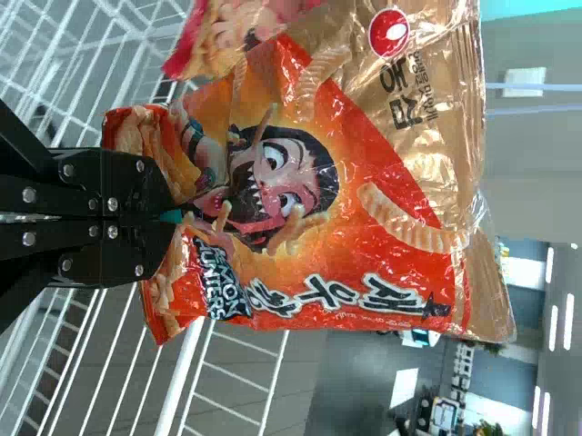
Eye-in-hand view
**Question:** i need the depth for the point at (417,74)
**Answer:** ~4.5 in.

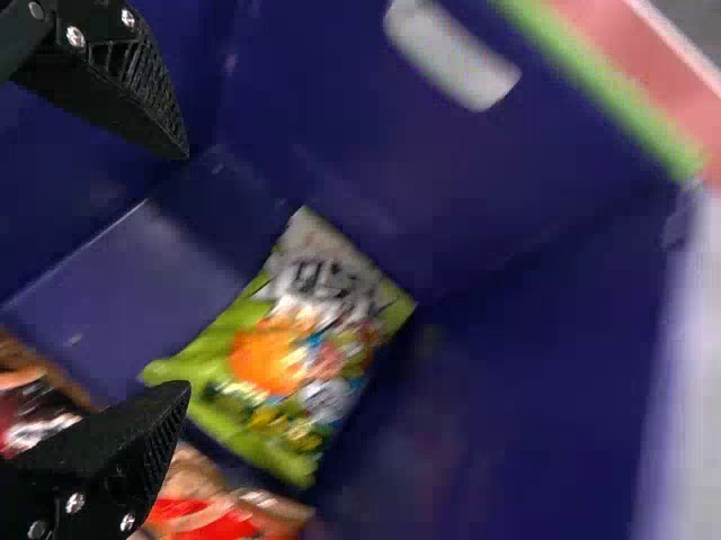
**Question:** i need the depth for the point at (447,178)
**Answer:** ~13.5 in.

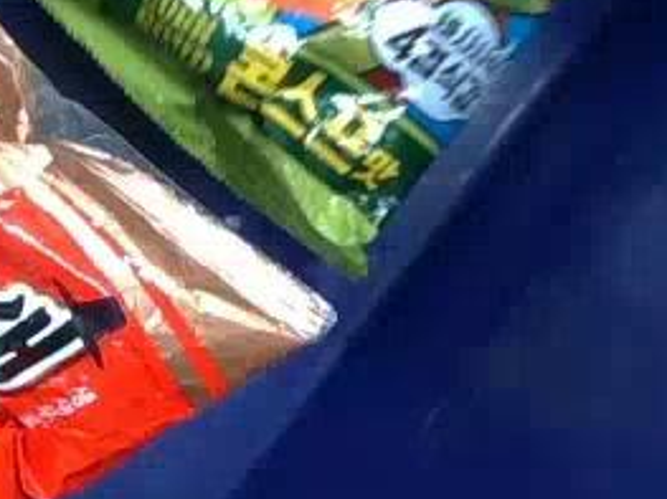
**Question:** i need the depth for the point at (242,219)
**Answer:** ~14.2 in.

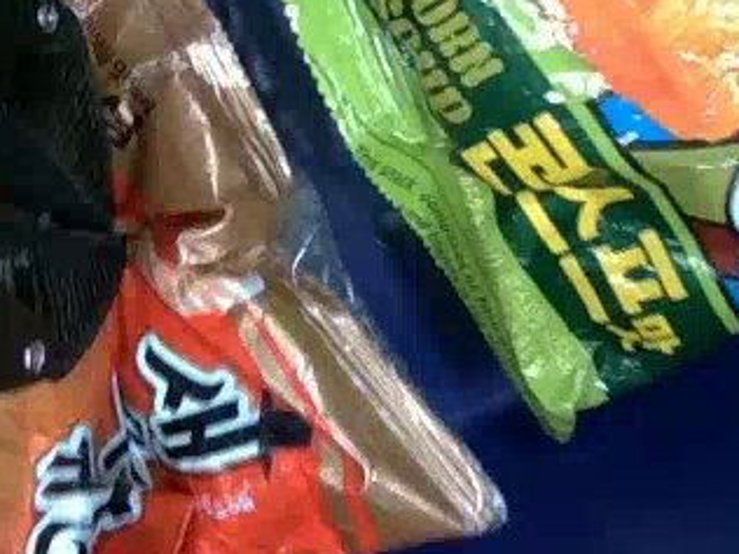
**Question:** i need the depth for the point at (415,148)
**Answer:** ~8.2 in.

